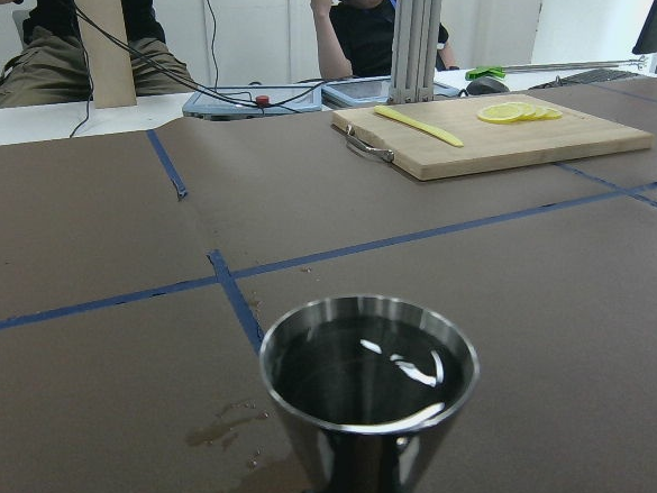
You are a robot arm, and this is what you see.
Tell me if pixel [11, 381] is farther away than the jigger at pixel [348, 456].
Answer: Yes
Tell me if pixel [257, 437] is farther away than pixel [367, 189].
Answer: No
Tell me if pixel [290, 213] is farther away than pixel [403, 60].
Answer: No
what depth is pixel [370, 217] at
Use millimeters. Roughly is fine. Tell me briefly.
Answer: Pixel [370, 217] sits 463 mm from the camera.
How far is pixel [403, 60] from the jigger at pixel [348, 456] in millimeters? Roughly is fine. Tell me briefly.
Answer: The segment joining pixel [403, 60] and the jigger at pixel [348, 456] has a length of 718 mm.
